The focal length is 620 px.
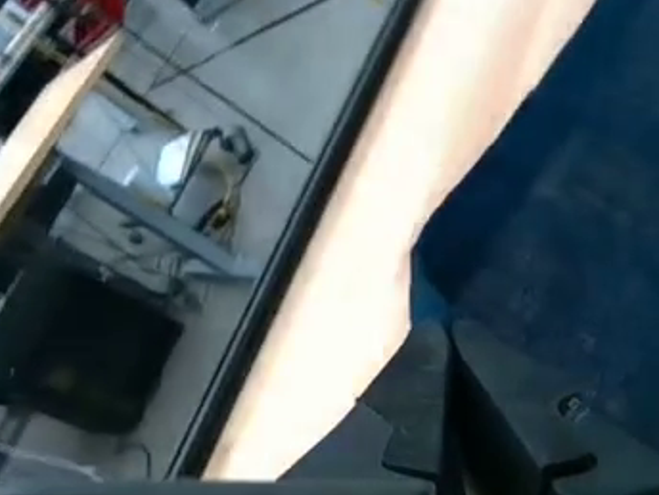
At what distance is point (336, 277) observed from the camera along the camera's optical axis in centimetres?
46.0

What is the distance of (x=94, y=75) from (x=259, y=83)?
1829 millimetres

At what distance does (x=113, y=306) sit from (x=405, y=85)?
6.964 ft

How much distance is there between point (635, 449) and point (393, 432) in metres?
0.025

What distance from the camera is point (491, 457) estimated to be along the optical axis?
0.249 feet

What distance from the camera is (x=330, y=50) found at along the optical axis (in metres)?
3.143

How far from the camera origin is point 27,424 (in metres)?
2.449

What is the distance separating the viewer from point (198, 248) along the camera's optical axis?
7.727ft

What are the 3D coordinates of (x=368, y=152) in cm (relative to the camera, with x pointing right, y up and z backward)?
(3.4, 8.0, -52.4)

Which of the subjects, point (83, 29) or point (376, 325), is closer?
point (376, 325)

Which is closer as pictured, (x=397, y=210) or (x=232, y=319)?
(x=397, y=210)

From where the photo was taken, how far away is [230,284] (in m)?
2.516

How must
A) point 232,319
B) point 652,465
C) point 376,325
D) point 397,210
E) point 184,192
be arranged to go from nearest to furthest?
point 652,465 → point 376,325 → point 397,210 → point 232,319 → point 184,192

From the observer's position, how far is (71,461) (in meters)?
2.479

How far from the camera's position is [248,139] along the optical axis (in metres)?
3.160

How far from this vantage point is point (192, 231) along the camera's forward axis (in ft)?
7.700

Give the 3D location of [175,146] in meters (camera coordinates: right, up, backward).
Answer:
(-0.766, 0.507, -3.218)

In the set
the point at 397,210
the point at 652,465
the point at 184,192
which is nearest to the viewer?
the point at 652,465

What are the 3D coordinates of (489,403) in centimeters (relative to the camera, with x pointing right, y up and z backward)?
(2.0, -1.9, -7.5)

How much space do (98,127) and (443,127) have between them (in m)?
3.512

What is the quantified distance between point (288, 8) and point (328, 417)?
3.871m

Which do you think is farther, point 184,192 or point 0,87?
point 184,192

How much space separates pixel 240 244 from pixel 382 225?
2230 mm
